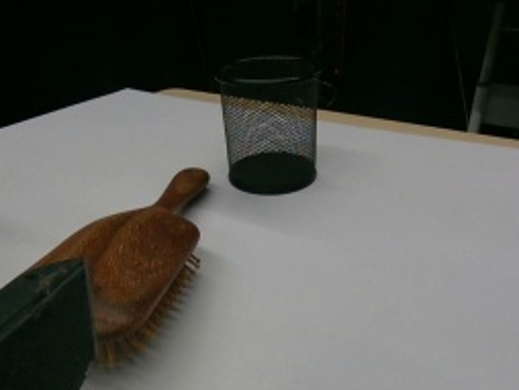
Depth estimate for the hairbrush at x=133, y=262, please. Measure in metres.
0.231
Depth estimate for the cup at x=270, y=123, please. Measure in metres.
0.354
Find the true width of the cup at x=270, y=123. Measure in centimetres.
7.8
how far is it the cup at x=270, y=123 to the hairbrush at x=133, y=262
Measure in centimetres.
17.7
